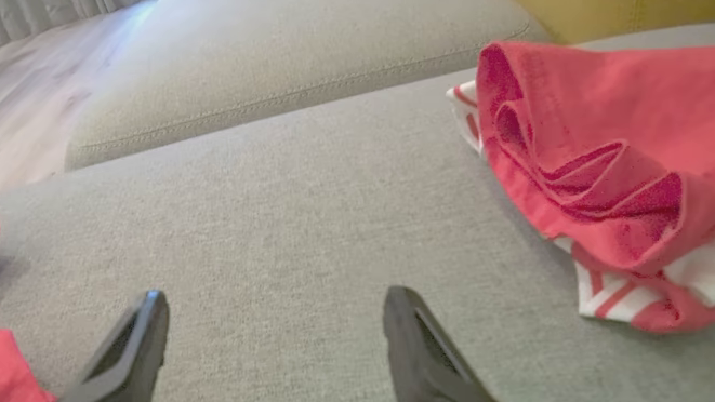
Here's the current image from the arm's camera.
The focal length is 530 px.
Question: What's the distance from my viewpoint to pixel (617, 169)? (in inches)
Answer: approximately 7.4 inches

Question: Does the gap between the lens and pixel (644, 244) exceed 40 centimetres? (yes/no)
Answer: no

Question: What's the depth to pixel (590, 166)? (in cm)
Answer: approximately 20.4 centimetres

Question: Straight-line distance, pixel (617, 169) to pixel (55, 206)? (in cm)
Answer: approximately 30.7 centimetres

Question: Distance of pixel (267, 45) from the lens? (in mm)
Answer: approximately 613 millimetres

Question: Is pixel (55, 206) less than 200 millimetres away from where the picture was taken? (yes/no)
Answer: no

